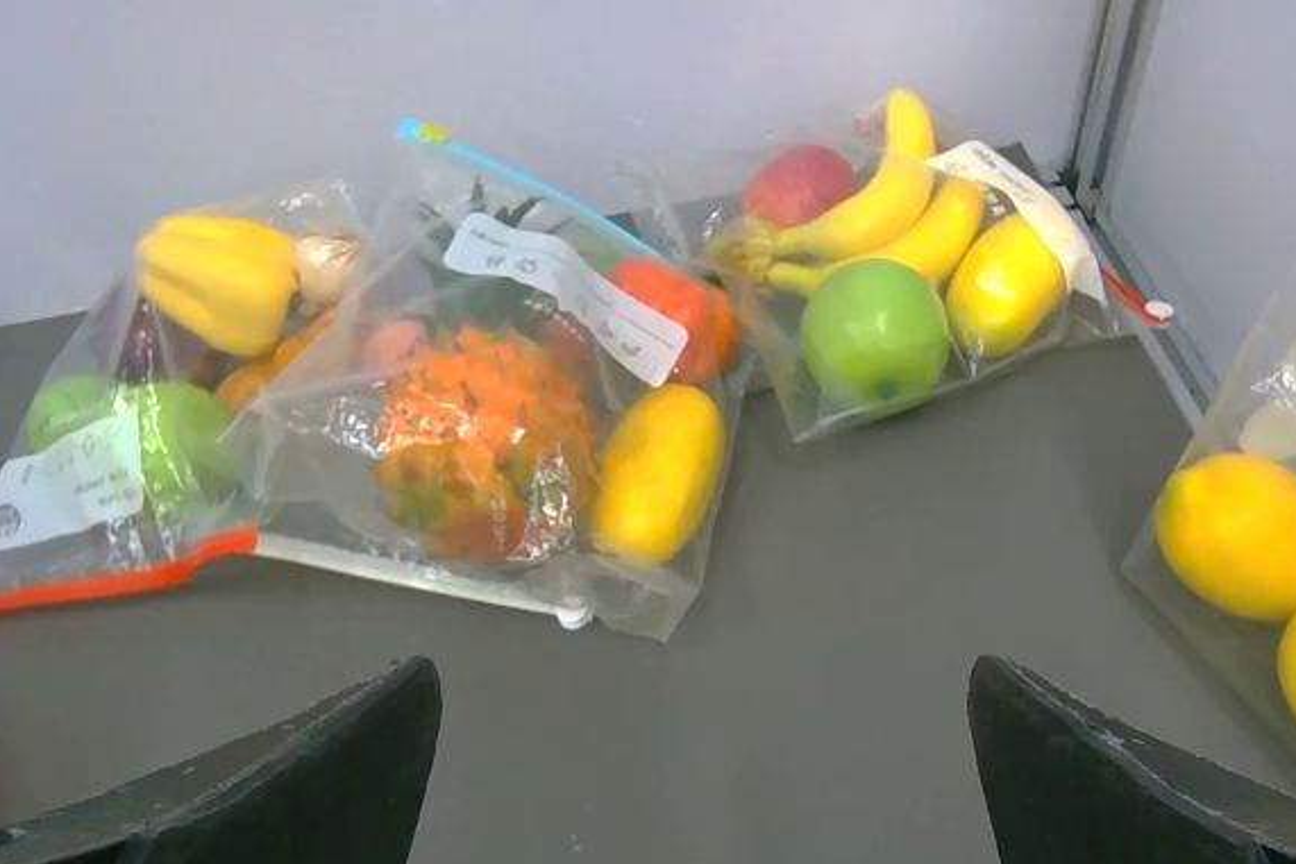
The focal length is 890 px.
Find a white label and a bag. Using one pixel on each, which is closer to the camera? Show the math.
White label: pixel (636, 334), depth ≈ 43.8 cm
Bag: pixel (509, 418), depth ≈ 37.9 cm
Depths: 37.9 < 43.8
Closer: bag
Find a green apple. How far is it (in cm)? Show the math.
Location: (872, 327)
Edge pixels: (802, 333), (947, 333)
Size in the image = 947 − 802 = 145 px
Physical size ≈ 7.6 cm
Depth = focal length × physical size ÷ size in the image = 890 × 7.6 ÷ 145 = 46.6 cm
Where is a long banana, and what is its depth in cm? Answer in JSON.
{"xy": [933, 248], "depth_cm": 51.7}
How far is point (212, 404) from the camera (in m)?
0.499
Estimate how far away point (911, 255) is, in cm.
51.3
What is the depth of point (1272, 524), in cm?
36.3
